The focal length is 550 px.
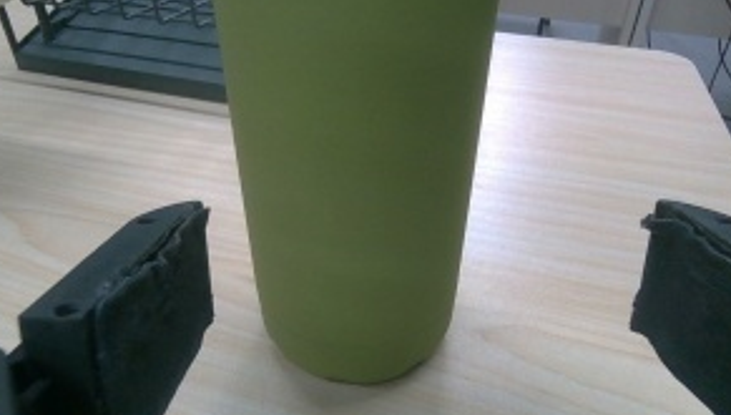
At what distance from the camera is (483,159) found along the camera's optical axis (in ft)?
1.00

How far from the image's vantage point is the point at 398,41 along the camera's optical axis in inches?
4.52

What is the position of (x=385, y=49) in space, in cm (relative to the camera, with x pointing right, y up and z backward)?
(0.4, 3.4, -11.5)

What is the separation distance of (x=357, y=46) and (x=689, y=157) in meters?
0.27

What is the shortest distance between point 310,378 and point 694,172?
0.24 metres

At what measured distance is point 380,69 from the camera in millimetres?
118

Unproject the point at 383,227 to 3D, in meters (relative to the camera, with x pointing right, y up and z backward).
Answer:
(0.005, -0.005, -0.145)

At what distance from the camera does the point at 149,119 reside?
33.8 cm

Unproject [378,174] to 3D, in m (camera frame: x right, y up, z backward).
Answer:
(0.003, 0.008, -0.135)

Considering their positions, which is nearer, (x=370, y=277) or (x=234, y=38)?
(x=234, y=38)

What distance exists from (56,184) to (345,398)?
0.20m

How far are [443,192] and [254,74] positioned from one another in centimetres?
5.7

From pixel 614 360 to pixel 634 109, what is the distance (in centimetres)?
22.2

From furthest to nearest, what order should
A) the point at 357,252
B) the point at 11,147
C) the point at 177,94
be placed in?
the point at 177,94, the point at 11,147, the point at 357,252

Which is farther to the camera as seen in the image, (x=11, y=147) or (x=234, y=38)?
(x=11, y=147)

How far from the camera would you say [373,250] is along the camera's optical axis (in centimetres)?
14.9

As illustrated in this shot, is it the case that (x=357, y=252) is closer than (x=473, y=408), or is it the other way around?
(x=357, y=252)

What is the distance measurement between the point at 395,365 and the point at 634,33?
1.55 meters

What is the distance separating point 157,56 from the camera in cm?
37.5

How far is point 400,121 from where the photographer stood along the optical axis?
0.416 feet

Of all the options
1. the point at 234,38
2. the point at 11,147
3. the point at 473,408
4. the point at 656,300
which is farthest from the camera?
the point at 11,147

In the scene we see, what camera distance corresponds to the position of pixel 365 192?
0.14m

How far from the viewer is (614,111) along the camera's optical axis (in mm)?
357
